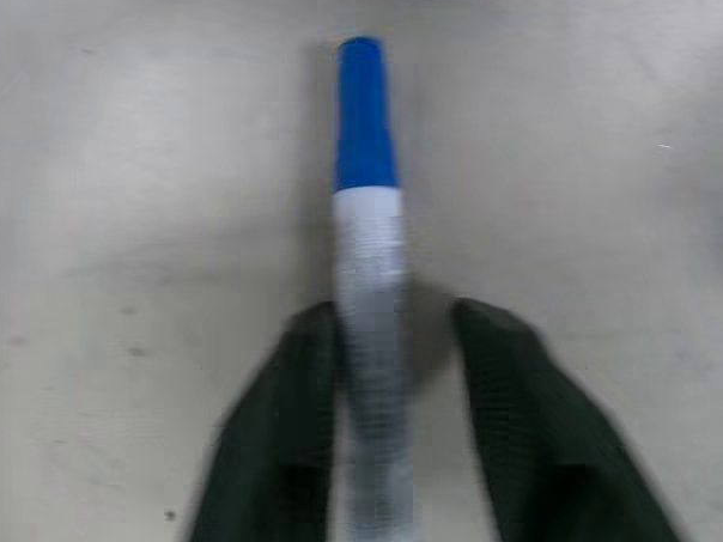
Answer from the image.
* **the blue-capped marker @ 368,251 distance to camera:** 0.086 m
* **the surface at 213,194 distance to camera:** 0.097 m
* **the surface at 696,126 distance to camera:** 0.096 m
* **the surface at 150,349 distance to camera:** 0.096 m
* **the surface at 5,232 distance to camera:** 0.097 m
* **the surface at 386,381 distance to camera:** 0.086 m
